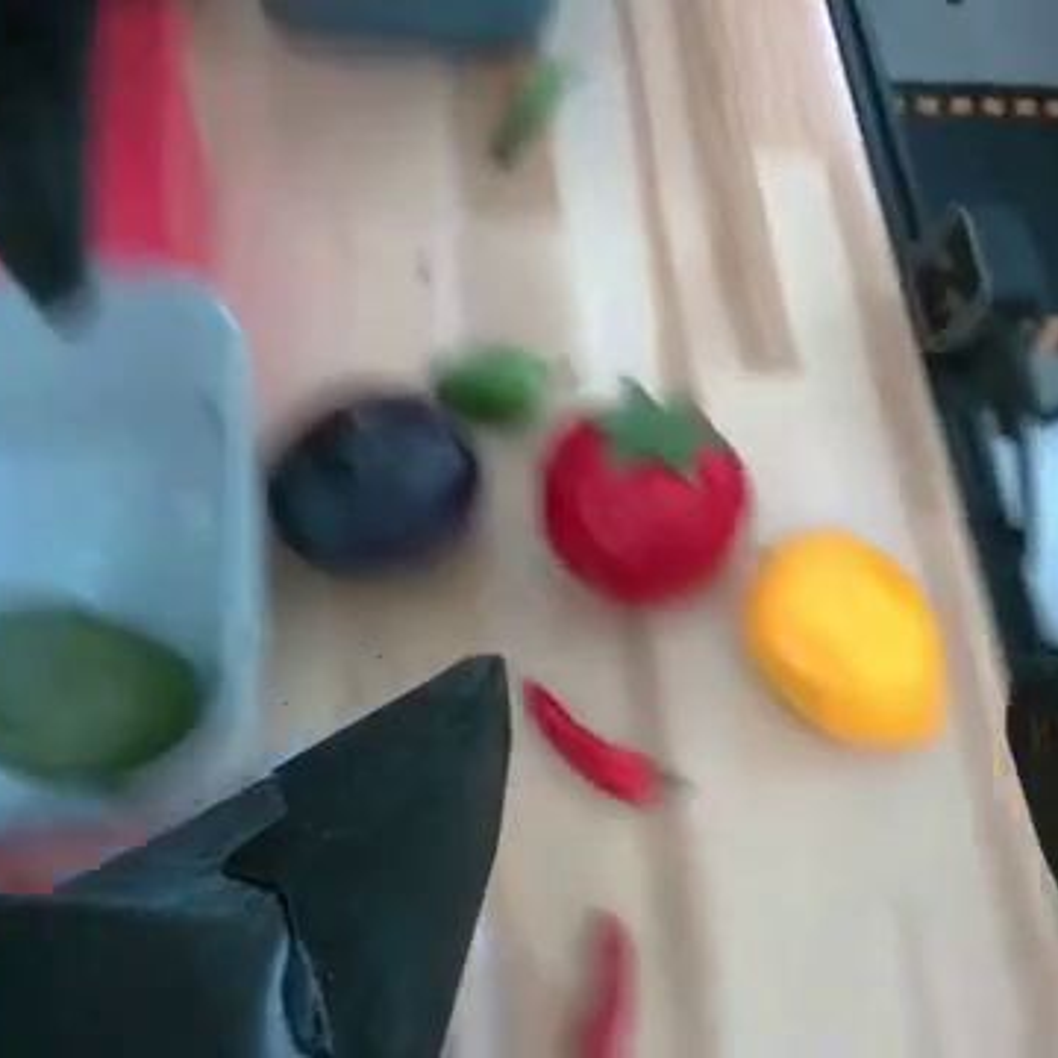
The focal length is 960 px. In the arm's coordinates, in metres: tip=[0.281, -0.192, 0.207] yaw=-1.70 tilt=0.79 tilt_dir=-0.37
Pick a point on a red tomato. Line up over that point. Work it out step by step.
Red tomato: at (642, 474)
Where the gripper would land: (553, 863)
Gap right in the picture ~ 0.014 m
Gap up in the picture ~ 0.104 m
Picture right, in the arm's axes = (cos(yaw), sin(yaw)) = (cos(-1.70), sin(-1.70)) = (-0.129, -0.992)
Picture up, in the arm's axes = (-sin(yaw), cos(yaw)) = (0.992, -0.129)
Move = gap right * picture right + gap up * picture up = 0.014 * (-0.129, -0.992) + 0.104 * (0.992, -0.129) = (0.101, -0.027) m
New position = tip + move = (0.281, -0.192) + (0.101, -0.027) = (0.382, -0.219) m
Length of the move = sqrt(0.101**2 + (-0.027)**2) = 0.105 m
Lined up already (within 0.02 m)? 0.105 >= 0.02, so no
